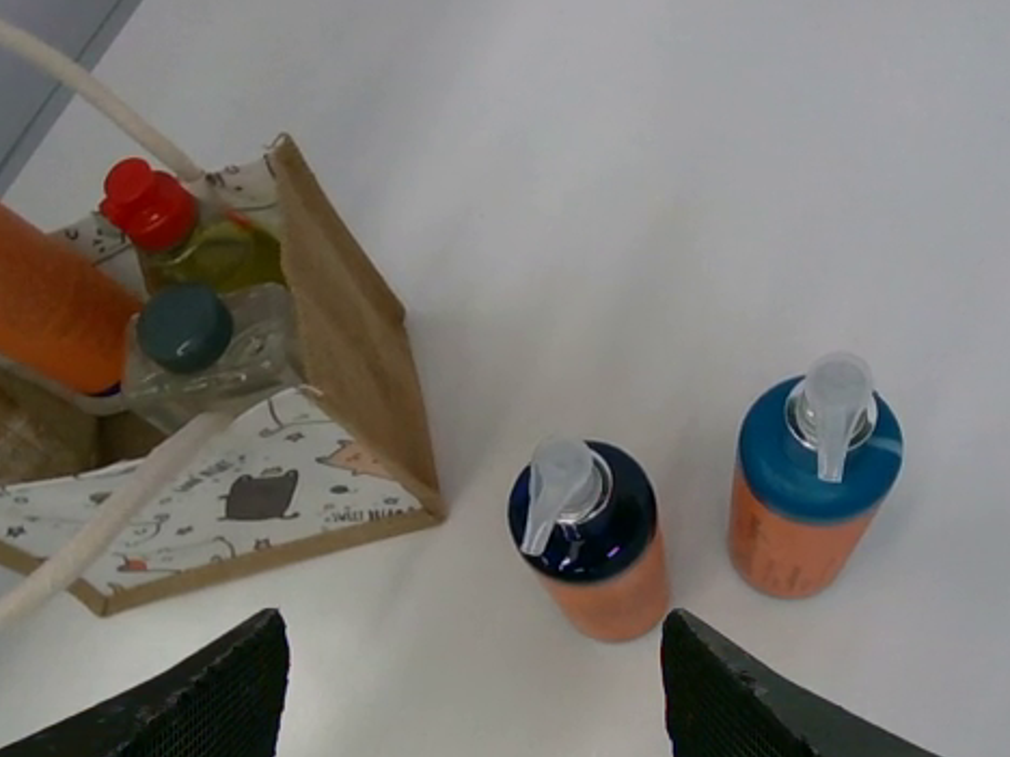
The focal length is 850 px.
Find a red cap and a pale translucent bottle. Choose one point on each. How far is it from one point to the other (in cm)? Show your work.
Red cap: pixel (149, 208), depth ≈ 32.2 cm
Pale translucent bottle: pixel (206, 350), depth ≈ 32.5 cm
Offset in the image plane ≈ 5.8 cm
Depth offset = 32.5 - 32.2 = 0.3 cm
Straight-line distance = √(offset in the image plane² + depth offset²) = √(5.8² + 0.3²) = 5.8 cm
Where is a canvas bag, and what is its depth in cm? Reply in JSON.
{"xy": [331, 488], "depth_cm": 43.6}
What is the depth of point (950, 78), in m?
0.486
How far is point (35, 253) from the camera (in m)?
0.350
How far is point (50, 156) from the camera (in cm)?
64.0
